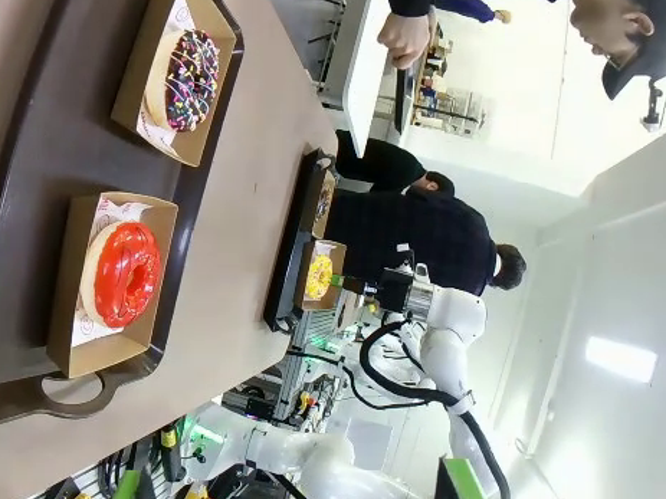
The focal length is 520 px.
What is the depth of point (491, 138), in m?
4.652
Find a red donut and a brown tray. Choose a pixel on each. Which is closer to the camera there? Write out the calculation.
Red donut: pixel (122, 258), depth ≈ 39.9 cm
Brown tray: pixel (65, 150), depth ≈ 34.2 cm
Depths: 34.2 < 39.9
Closer: brown tray
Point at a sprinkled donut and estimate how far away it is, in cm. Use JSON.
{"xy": [186, 63], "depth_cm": 39.8}
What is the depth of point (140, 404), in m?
0.581
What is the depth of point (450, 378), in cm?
107.5
